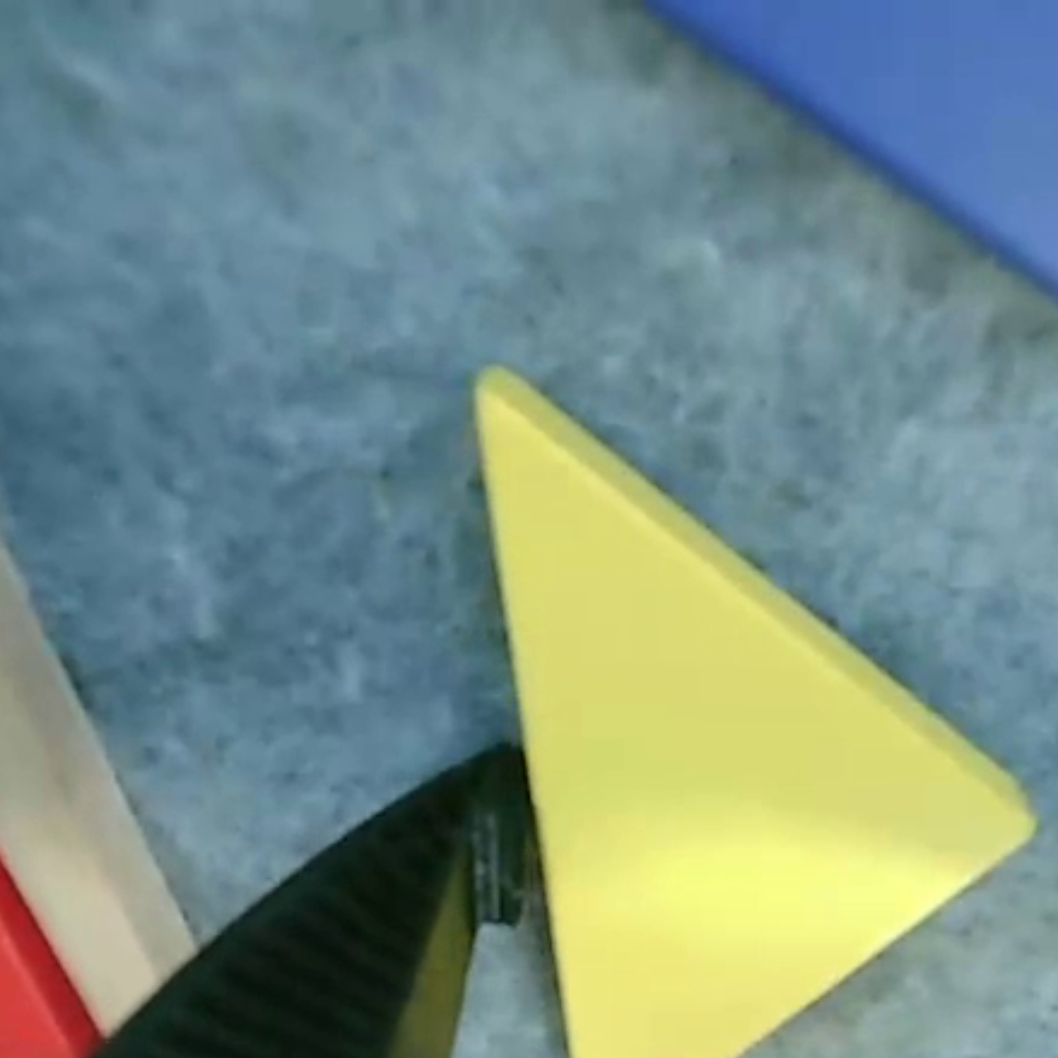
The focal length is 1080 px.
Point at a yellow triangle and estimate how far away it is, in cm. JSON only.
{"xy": [757, 808], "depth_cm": 10.7}
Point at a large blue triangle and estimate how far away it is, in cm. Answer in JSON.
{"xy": [1006, 109], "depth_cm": 7.9}
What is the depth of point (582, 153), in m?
0.089
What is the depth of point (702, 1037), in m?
0.121
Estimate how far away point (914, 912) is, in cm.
11.1
